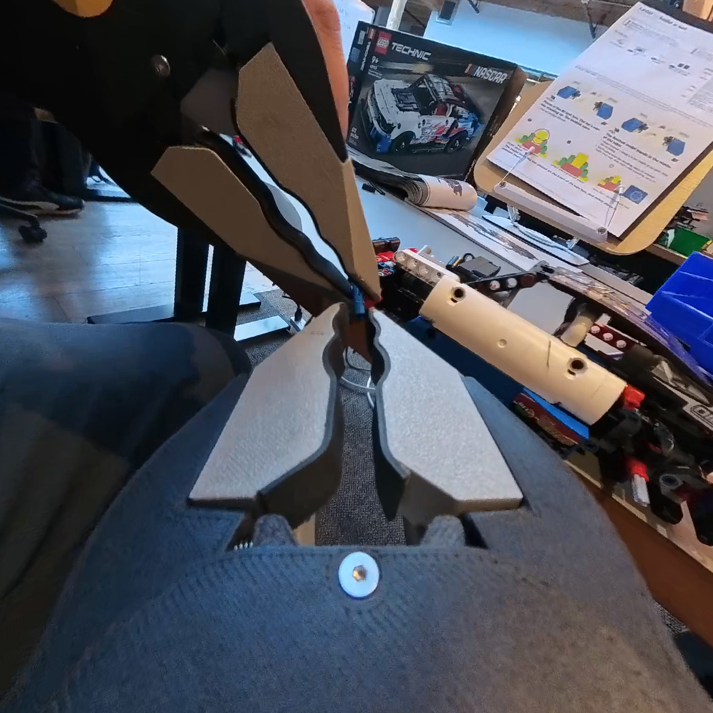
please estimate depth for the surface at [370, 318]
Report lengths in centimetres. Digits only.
12.4
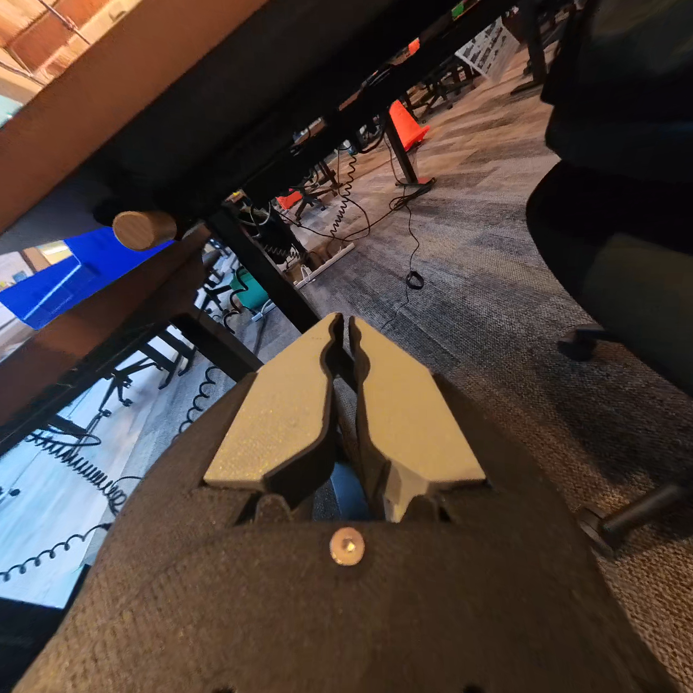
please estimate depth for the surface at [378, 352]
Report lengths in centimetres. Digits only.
10.7
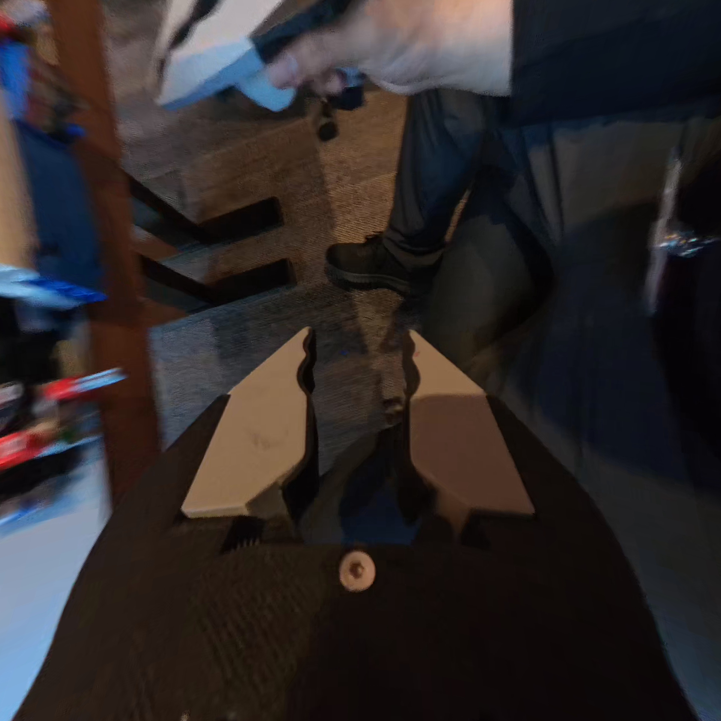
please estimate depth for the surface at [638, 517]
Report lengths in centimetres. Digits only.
16.9
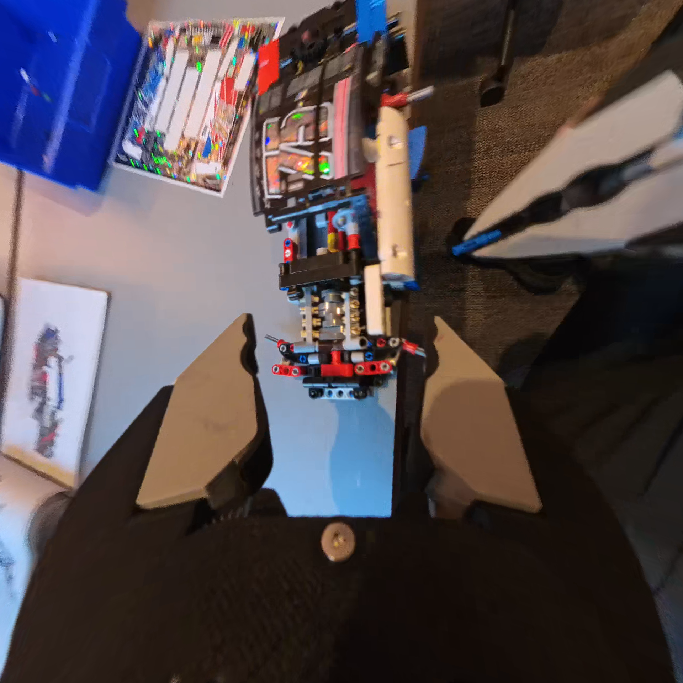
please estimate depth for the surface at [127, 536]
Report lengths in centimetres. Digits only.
5.4
